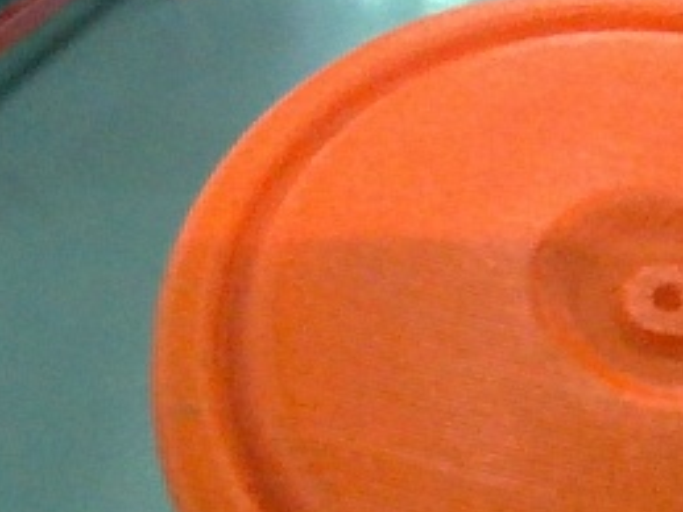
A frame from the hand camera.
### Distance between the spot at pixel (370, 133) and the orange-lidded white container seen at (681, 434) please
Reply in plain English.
It comes to 0.025 m.

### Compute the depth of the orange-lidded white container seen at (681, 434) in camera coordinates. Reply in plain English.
Close to 0.058 m.

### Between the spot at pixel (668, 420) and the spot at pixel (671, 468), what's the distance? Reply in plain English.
Around 0.003 m.

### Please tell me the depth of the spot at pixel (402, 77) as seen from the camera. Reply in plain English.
0.065 m, roughly.

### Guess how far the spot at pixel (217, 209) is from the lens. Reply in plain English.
About 0.063 m.

